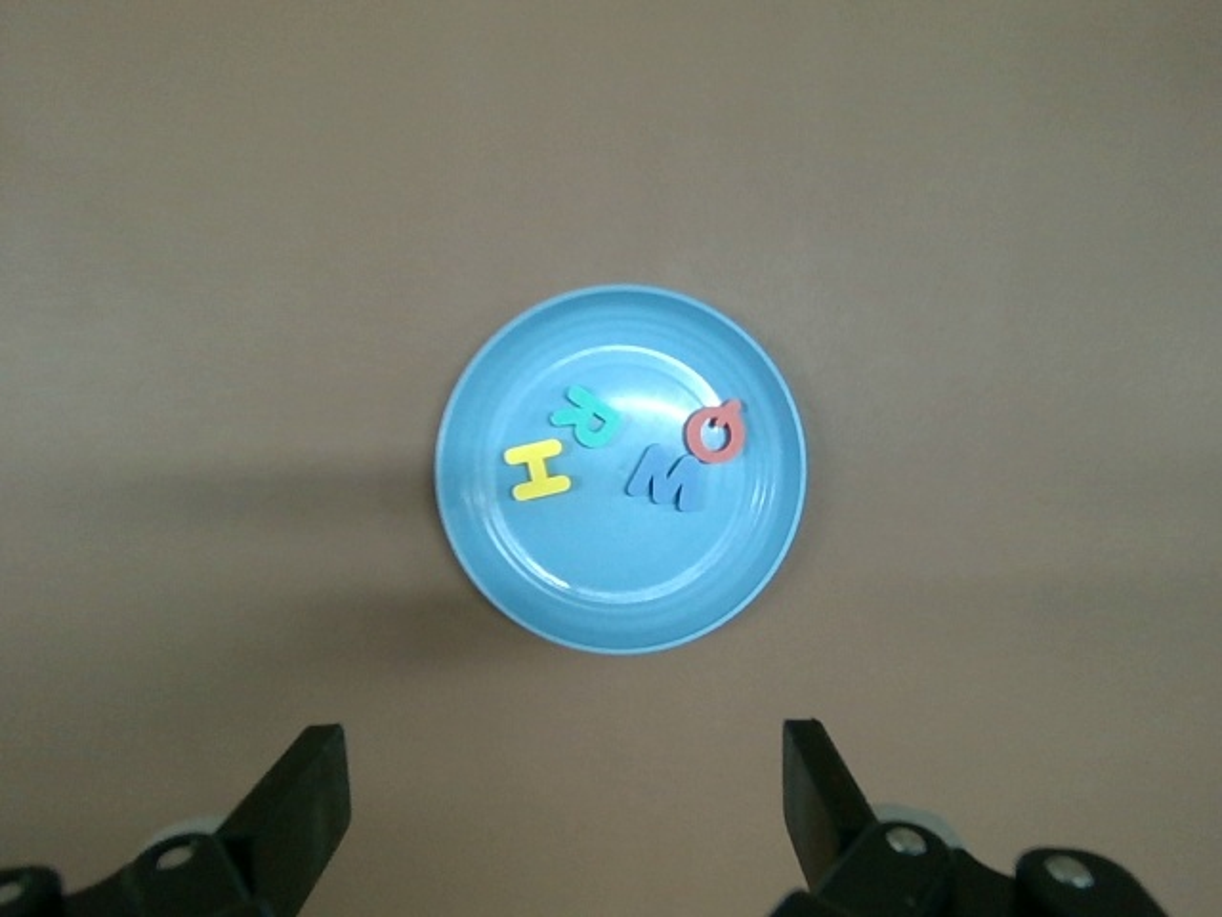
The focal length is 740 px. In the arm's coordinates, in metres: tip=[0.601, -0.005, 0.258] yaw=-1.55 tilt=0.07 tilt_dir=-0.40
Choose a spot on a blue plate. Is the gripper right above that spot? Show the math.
Blue plate: pixel (621, 516)
Going straight down, the gripper lands at: (579, 544)
Offset right in the image: about 0.024 m
Offset up in the image: about 0.015 m
Image right, in the arm's axes = (cos(yaw), sin(yaw)) = (cos(-1.55), sin(-1.55)) = (0.021, -1.000)
Image up, in the arm's axes = (-sin(yaw), cos(yaw)) = (1.000, 0.021)
Move = offset right * image right + offset up * image up = 0.024 * (0.021, -1.000) + 0.015 * (1.000, 0.021) = (0.016, -0.024) m
Target = tip + move = (0.601, -0.005) + (0.016, -0.024) = (0.617, -0.029) m
Distance to move = sqrt(0.016^2 + (-0.024)^2) = 0.029 m
Lined up (within 0.02 m)? 0.029 >= 0.02, so no
